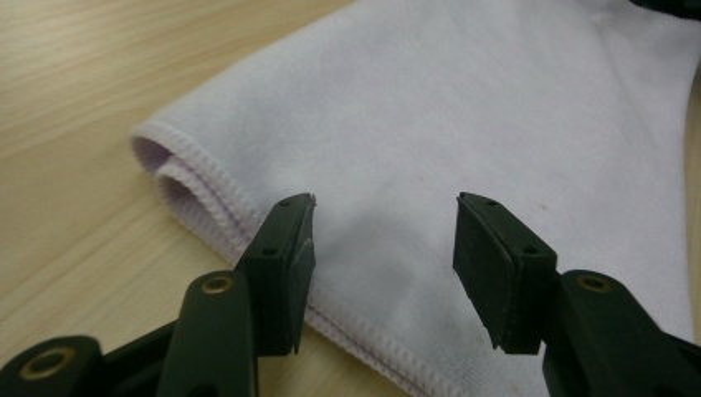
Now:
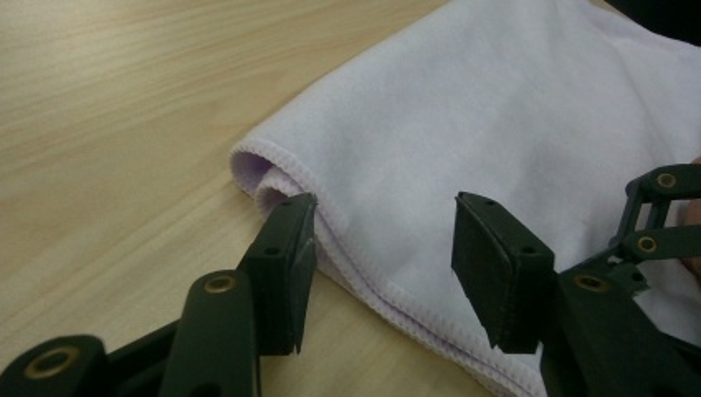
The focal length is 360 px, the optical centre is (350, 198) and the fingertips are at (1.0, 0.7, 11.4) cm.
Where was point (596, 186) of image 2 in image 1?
[563, 170]
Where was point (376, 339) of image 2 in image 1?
[330, 367]
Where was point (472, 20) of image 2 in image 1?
out of view
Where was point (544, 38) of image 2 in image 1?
[515, 12]
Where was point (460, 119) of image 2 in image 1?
[410, 99]
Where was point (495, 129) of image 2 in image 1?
[449, 109]
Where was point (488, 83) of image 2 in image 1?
[446, 60]
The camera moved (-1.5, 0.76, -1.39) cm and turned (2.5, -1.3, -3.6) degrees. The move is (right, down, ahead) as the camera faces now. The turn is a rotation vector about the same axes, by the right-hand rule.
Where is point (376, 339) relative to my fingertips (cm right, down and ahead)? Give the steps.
Same point in image 1: (330, 367)
Lens distortion: small
With the camera's turn undone = (330, 367) rotated by (-2.5, 1.3, 3.6) degrees = (327, 385)
Disparity in x = 327 - 376 = -49 px
Pixels from centre = 327 - 350 = -23 px
Depth = (focal length * move right - pixels from centre * move ahead) / disparity = (360 * (-1.5) - (-23) * (-1.39)) / (-49) = (-540 - 31.97) / (-49) = -571.97 / (-49) = 11.7 cm
Right of the camera = (x - centre x) * depth / focal length = (376 - 350) * 11.7 / 360 = 0.8 cm
Down from the camera = (y - centre y) * depth / focal length = (339 - 198) * 11.7 / 360 = 4.6 cm
From the fingertips = (right, down, depth) - fingertips = (0.8, 4.6, 11.7) - (1.0, 0.7, 11.4) = (-0.2, 3.9, 0.3) cm
Between the fingers? no
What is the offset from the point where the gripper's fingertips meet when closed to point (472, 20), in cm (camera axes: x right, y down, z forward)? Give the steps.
Same point in image 1: out of view, so can't triangulate
Depth by eye ≈ 22.3 cm
Right of the camera = (x - centre x) * depth / focal length = (472 - 350) * 22.3 / 360 = 7.6 cm
Down from the camera = (y - centre y) * depth / focal length = (20 - 198) * 22.3 / 360 = -11.0 cm
From the fingertips = (right, down, depth) - fingertips = (7.6, -11.0, 22.3) - (1.0, 0.7, 11.4) = (6.6, -11.7, 10.9) cm
Between the fingers? no
